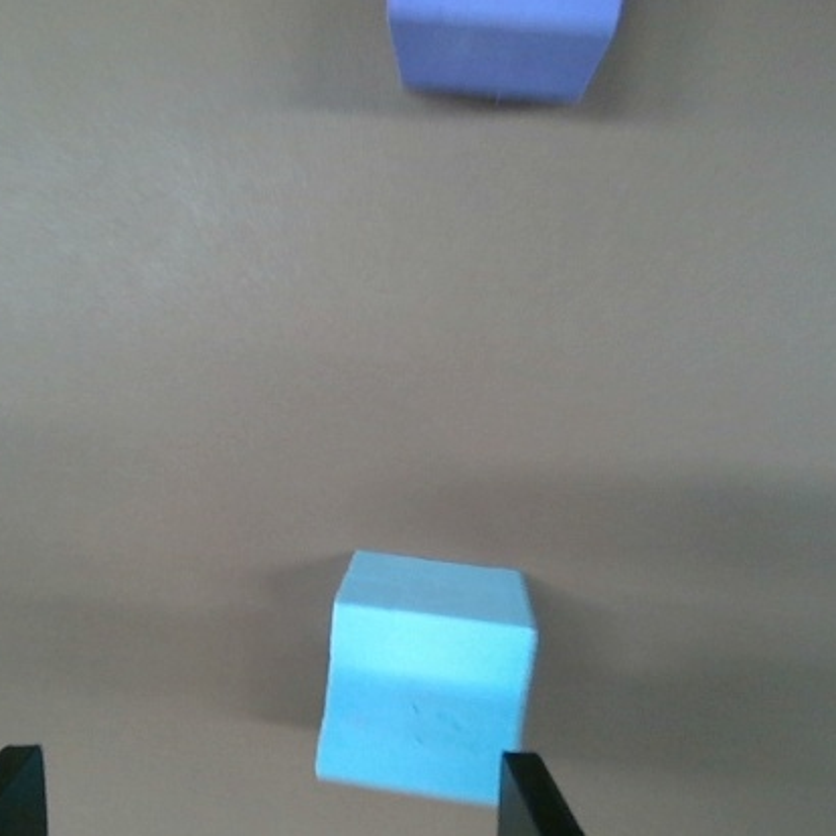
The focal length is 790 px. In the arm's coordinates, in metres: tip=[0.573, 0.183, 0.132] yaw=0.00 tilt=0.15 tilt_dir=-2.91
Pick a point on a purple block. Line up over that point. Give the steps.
Purple block: pixel (507, 41)
Where the gripper would land: (327, 650)
Offset right in the picture ≈ 0.051 m
Offset up in the picture ≈ 0.170 m
Picture right, in the arm's axes = (cos(yaw), sin(yaw)) = (cos(0.00), sin(0.00)) = (1.000, 0.000)
Picture up, in the arm's axes = (-sin(yaw), cos(yaw)) = (0.000, 1.000)
Move = offset right · picture right + offset up · picture up = 0.051 · (1.000, 0.000) + 0.170 · (0.000, 1.000) = (0.051, 0.170) m
Target = tip + move = (0.573, 0.183) + (0.051, 0.170) = (0.624, 0.353) m
Length of the move = √(0.051² + 0.170²) = 0.177 m
Lined up to begin with (within 0.02 m)? 0.177 ≥ 0.02, so no
